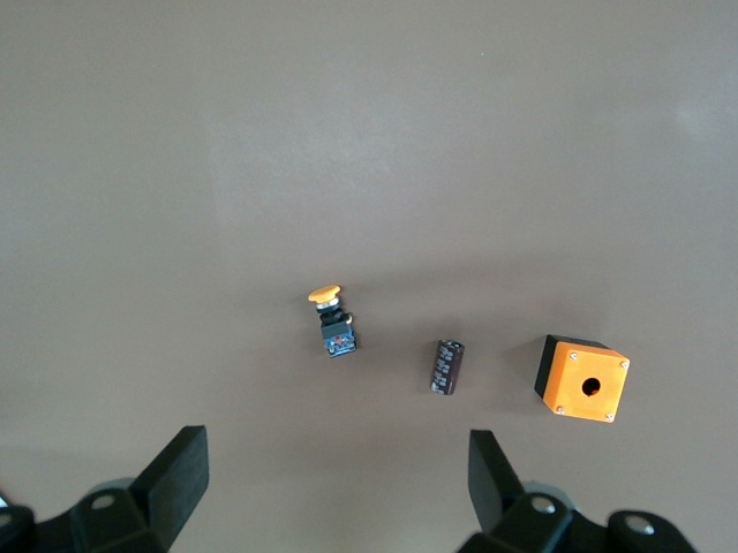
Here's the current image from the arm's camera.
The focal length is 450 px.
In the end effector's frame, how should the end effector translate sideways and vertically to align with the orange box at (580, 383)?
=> 9.7in right and 3.8in down
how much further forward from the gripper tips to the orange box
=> approx. 12.7in
